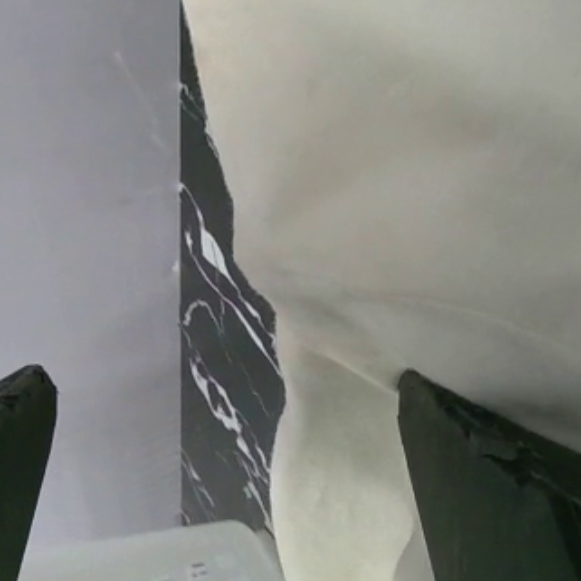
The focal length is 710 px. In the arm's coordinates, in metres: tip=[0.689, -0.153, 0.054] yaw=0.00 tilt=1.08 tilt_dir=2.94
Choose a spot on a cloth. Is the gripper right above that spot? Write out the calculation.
Cloth: pixel (509, 84)
Spot straight below the gripper: (294, 360)
Offset right in the picture ~ 0.028 m
Offset up in the picture ~ 0.071 m
Picture right, in the arm's axes = (cos(yaw), sin(yaw)) = (cos(0.00), sin(0.00)) = (1.000, 0.000)
Picture up, in the arm's axes = (-sin(yaw), cos(yaw)) = (0.000, 1.000)
Move = offset right * picture right + offset up * picture up = 0.028 * (1.000, 0.000) + 0.071 * (0.000, 1.000) = (0.028, 0.071) m
New position = tip + move = (0.689, -0.153) + (0.028, 0.071) = (0.717, -0.082) m
Length of the move = sqrt(0.028**2 + 0.071**2) = 0.076 m
Lined up (within 0.02 m)? 0.076 >= 0.02, so no
